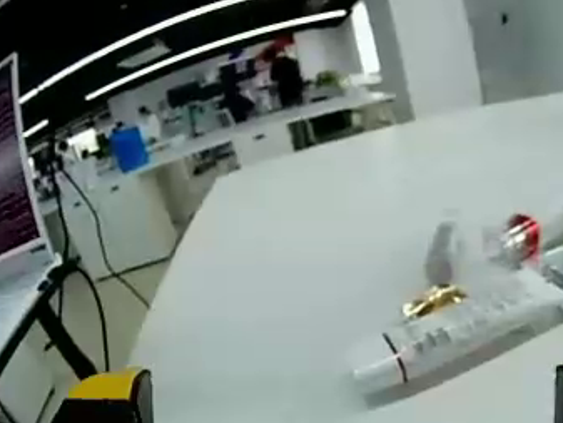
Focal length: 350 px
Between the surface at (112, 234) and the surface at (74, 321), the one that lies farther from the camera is the surface at (112, 234).
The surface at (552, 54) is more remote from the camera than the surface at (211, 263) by 1.45 m.
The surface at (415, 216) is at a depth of 0.47 m.
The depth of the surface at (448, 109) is 2.61 m.
